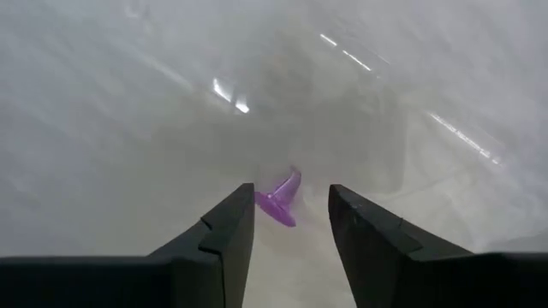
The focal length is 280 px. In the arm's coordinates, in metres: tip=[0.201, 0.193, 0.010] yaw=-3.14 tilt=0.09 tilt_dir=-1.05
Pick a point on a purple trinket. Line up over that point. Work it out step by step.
Purple trinket: at (280, 202)
Where the gripper would land: (296, 188)
Gap right in the picture ≈ -0.007 m
Gap up in the picture ≈ -0.007 m
Picture right, in the arm's axes = (cos(yaw), sin(yaw)) = (cos(-3.14), sin(-3.14)) = (-1.000, -0.002)
Picture up, in the arm's axes = (-sin(yaw), cos(yaw)) = (0.002, -1.000)
Move = gap right × picture right + gap up × picture up = -0.007 × (-1.000, -0.002) + (-0.007) × (0.002, -1.000) = (0.007, 0.007) m
New position = tip + move = (0.201, 0.193) + (0.007, 0.007) = (0.208, 0.200) m
Length of the move = √(0.007² + 0.007²) = 0.010 m
Lined up already (within 0.02 m)? 0.010 < 0.02, so yes
